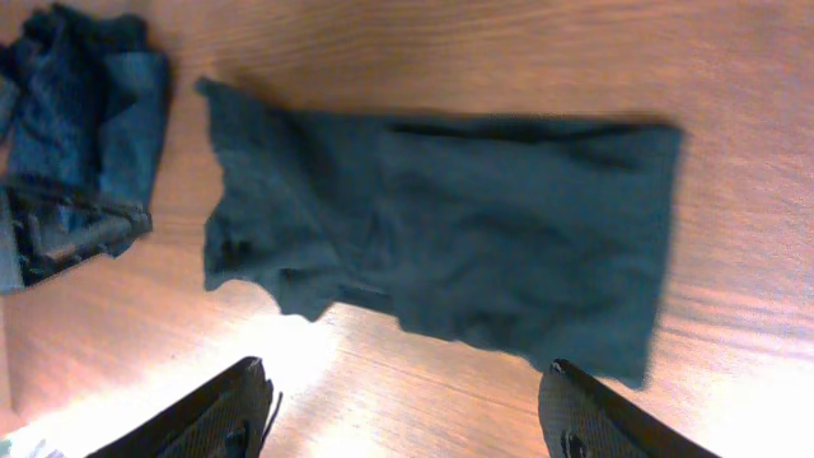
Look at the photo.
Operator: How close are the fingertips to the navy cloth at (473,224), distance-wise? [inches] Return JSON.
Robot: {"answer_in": 6.7}
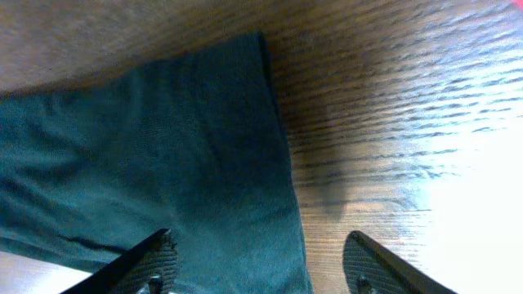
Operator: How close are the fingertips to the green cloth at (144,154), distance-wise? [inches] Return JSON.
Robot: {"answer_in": 2.4}
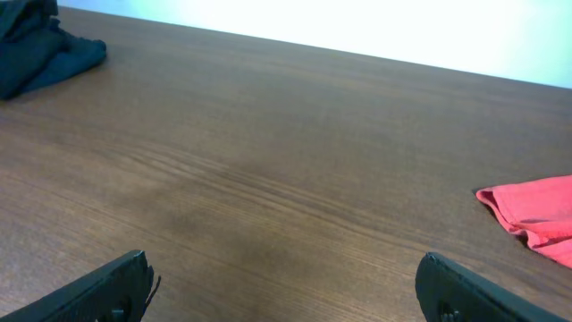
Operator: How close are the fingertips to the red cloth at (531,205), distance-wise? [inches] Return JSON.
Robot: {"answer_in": 12.7}
